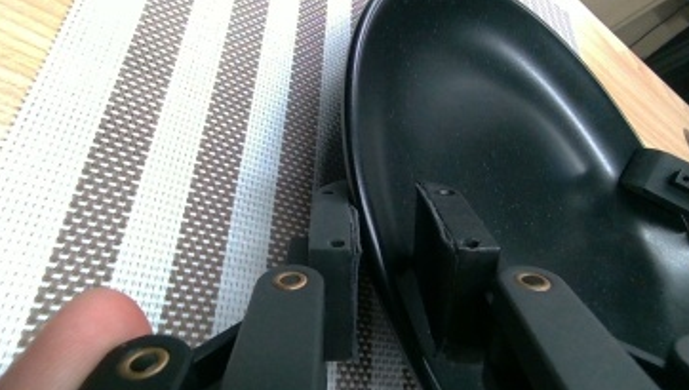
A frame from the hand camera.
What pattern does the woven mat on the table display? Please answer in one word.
Stripes

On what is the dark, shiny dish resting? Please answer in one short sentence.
The dark dish is resting on a woven placemat.

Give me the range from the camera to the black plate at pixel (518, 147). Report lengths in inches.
7.5 in

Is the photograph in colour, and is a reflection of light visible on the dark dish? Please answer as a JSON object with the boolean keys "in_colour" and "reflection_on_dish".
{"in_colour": true, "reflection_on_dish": true}

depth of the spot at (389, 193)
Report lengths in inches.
4.6 in

